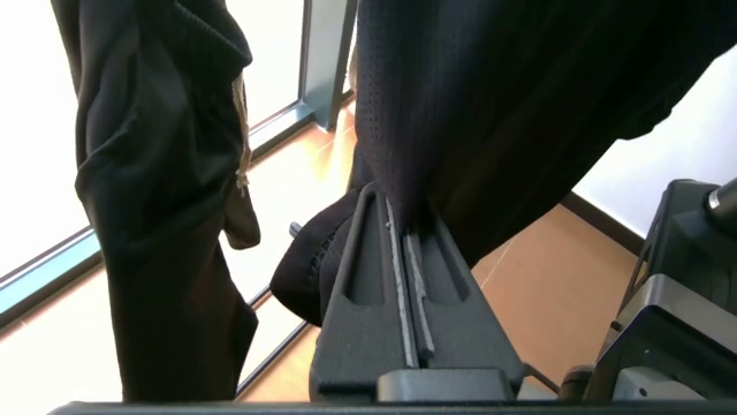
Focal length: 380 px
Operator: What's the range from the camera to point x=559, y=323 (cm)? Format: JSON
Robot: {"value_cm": 130.2}
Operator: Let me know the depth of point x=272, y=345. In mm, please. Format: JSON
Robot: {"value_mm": 1096}
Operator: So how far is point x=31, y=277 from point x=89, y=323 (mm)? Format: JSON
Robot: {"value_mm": 209}
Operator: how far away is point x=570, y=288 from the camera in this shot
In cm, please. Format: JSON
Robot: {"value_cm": 138.7}
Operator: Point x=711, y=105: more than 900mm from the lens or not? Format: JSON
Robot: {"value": true}
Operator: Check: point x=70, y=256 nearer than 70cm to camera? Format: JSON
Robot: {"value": false}
